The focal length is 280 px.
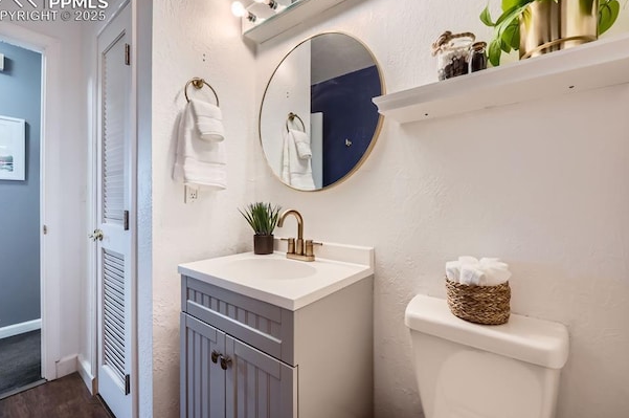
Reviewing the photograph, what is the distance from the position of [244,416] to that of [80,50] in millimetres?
2320

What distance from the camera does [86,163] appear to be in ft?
5.92

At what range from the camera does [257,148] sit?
1.52 m

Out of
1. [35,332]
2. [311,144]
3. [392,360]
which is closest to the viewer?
[392,360]

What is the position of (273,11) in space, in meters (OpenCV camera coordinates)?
(-0.19, -0.94, 1.33)

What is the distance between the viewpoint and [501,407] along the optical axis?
28.5 inches

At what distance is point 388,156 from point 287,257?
623 millimetres

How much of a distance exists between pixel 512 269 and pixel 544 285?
8 cm

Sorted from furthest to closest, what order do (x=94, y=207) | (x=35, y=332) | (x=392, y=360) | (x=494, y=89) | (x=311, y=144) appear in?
(x=35, y=332)
(x=94, y=207)
(x=311, y=144)
(x=392, y=360)
(x=494, y=89)

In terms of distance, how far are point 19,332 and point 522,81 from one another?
3520 millimetres

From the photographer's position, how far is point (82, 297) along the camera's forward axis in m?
1.85

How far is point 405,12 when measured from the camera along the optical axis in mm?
1045

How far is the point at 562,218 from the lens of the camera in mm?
790

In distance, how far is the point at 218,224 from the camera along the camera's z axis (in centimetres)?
139

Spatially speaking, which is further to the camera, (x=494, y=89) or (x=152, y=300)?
(x=152, y=300)

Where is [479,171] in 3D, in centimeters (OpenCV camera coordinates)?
(53, -12, 91)

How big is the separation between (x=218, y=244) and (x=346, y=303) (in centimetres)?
73

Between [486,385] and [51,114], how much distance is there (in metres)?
2.49

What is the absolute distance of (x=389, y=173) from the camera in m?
1.08

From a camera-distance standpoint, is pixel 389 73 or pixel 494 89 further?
pixel 389 73

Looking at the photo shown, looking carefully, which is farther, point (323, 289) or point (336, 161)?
point (336, 161)

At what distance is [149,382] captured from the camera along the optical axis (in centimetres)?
118

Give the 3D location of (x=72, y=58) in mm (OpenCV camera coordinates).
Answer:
(-1549, -966, 1780)
